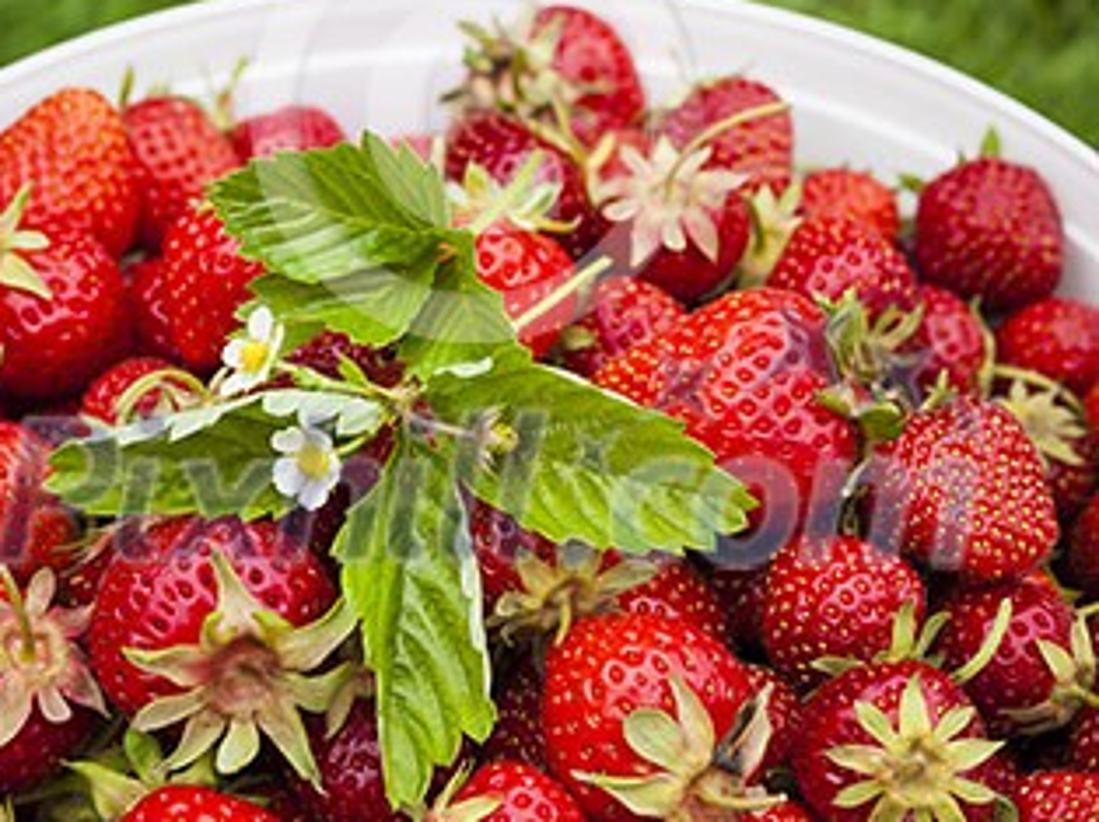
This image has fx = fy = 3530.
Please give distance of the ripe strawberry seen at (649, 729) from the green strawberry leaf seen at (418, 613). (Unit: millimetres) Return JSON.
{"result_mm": 38}

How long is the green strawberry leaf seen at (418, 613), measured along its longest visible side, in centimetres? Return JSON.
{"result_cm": 5.3}

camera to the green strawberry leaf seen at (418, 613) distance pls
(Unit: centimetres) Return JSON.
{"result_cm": 51.7}

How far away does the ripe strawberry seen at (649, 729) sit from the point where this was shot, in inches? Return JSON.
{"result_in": 20.1}

